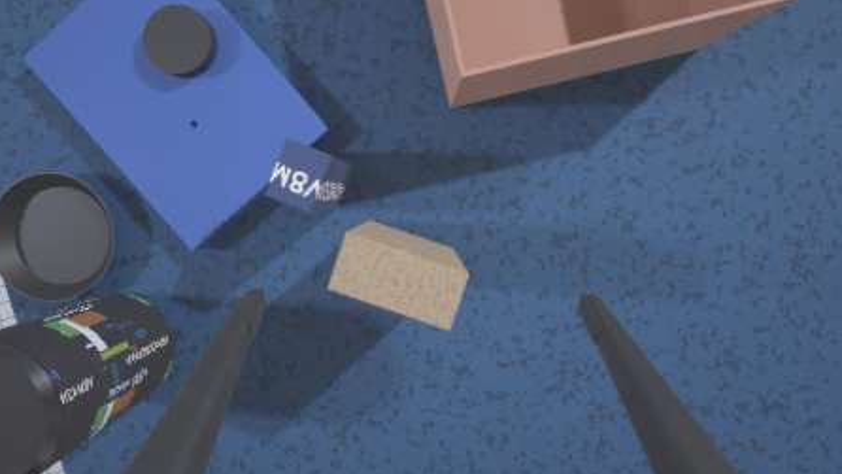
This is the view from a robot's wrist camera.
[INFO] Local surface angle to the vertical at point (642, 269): 90 degrees
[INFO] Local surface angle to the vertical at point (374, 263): 90 degrees
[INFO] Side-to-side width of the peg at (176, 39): 4.3 cm
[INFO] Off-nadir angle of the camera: 5 degrees
